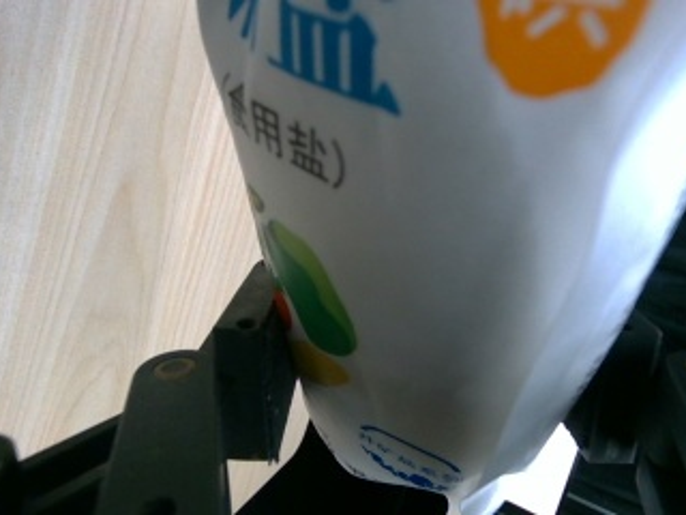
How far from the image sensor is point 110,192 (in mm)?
189

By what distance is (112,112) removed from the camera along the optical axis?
6.99 inches

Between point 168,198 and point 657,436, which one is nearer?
point 657,436

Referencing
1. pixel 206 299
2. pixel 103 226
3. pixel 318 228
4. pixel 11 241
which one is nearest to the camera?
pixel 318 228

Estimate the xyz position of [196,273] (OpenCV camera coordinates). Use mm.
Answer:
(-79, 9, 258)

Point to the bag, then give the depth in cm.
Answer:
(474, 215), 4.9 cm

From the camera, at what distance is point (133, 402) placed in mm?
63

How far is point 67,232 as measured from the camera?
0.18m

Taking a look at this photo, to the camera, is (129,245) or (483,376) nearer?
(483,376)

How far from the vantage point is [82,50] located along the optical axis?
0.523 ft

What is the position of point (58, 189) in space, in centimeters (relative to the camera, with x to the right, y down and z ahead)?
(-9.9, -2.4, 16.9)

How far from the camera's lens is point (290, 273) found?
69 millimetres

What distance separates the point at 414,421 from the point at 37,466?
54 mm

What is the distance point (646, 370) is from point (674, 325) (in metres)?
2.03

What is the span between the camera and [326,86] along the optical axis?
48mm

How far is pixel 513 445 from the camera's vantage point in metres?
0.07

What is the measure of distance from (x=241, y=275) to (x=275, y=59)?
0.26 meters
